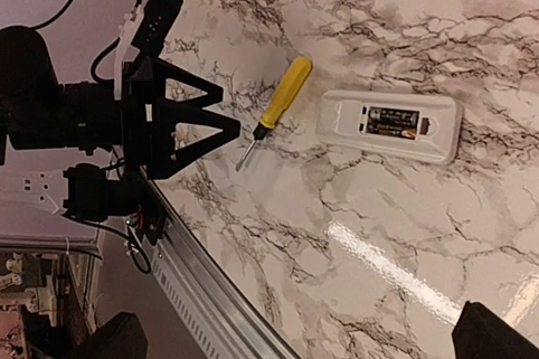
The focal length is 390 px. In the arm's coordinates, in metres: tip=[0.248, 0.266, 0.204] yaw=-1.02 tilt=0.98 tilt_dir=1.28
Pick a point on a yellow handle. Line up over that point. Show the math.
Yellow handle: at (300, 67)
Going straight down, the gripper lands at: (500, 257)
Gap right in the image ≈ -0.175 m
Gap up in the image ≈ 0.181 m
Image right, in the arm's axes = (cos(yaw), sin(yaw)) = (cos(-1.02), sin(-1.02)) = (0.523, -0.852)
Image up, in the arm's axes = (-sin(yaw), cos(yaw)) = (0.852, 0.523)
Move = gap right × image right + gap up × image up = -0.175 × (0.523, -0.852) + 0.181 × (0.852, 0.523) = (0.063, 0.244) m
Goal = tip + move = (0.248, 0.266) + (0.063, 0.244) = (0.311, 0.510) m
Length of the move = √(0.063² + 0.244²) = 0.252 m
Lined up before moving (within 0.02 m)? 0.252 ≥ 0.02, so no
